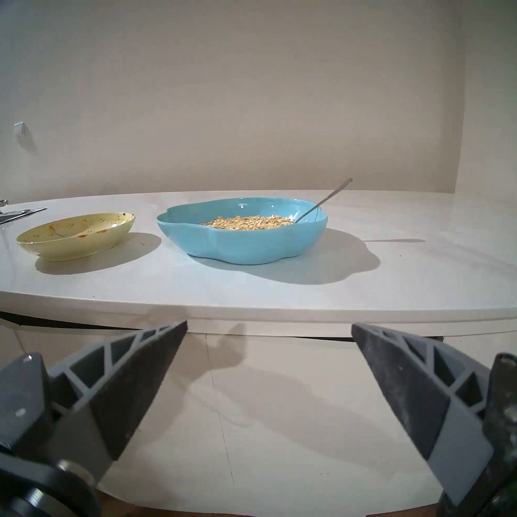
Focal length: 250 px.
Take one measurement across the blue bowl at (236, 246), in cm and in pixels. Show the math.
Actual size ~ 19.1 cm
Edge pixels: (162, 231), (322, 231)
Apparent size = 322 - 162 = 160 px
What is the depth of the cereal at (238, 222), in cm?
41.7
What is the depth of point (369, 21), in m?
0.849
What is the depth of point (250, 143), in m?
1.064
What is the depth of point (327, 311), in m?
0.208
